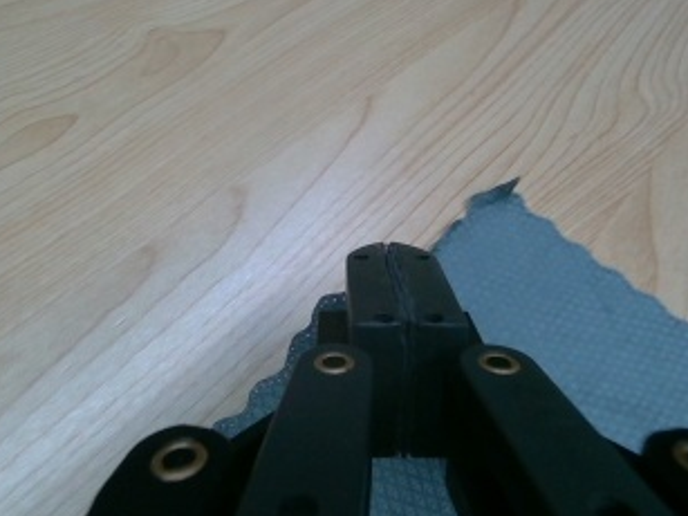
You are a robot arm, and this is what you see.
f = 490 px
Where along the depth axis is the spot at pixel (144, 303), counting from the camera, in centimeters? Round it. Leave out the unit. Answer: 13
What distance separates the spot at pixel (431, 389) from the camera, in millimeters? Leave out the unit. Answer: 82
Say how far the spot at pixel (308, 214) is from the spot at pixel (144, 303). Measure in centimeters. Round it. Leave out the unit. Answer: 6
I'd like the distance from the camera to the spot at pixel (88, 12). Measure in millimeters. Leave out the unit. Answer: 184
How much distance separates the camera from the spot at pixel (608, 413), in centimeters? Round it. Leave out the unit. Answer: 12
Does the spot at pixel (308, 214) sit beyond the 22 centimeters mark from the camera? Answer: no
